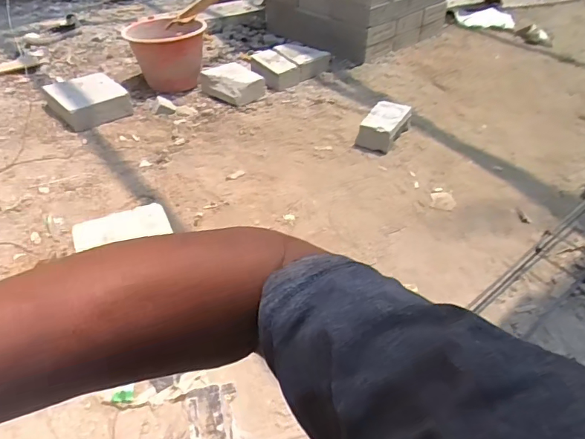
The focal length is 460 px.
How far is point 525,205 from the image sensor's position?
47.30 inches

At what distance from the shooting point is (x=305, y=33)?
184.8 cm

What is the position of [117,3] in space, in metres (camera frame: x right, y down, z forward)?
(-0.846, -1.042, 2.224)

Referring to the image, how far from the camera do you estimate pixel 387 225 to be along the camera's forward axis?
111.6cm

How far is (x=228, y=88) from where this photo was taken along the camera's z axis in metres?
1.498

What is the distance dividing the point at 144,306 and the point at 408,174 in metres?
1.163

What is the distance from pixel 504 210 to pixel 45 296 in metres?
1.221

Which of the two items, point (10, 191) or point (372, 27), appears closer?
point (10, 191)

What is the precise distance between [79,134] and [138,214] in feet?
1.694

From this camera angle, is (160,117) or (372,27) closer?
(160,117)

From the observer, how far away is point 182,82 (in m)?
1.564

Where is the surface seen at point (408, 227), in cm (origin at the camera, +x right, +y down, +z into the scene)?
(28.0, 2.0, 110.2)

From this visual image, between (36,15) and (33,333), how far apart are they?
2.484m

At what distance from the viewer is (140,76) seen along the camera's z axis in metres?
1.648

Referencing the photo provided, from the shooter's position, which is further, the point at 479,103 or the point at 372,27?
the point at 372,27

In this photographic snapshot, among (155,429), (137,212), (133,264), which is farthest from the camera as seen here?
(137,212)

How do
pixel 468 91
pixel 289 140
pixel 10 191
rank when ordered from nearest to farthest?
pixel 10 191 < pixel 289 140 < pixel 468 91

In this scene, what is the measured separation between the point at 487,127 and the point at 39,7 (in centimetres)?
207.7

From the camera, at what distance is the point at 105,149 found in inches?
51.83

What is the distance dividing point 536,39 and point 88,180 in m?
2.040

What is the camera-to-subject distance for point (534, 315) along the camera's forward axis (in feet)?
3.030

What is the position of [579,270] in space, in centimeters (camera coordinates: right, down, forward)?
(61.4, 11.0, 97.2)

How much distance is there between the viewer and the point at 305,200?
1.168 metres
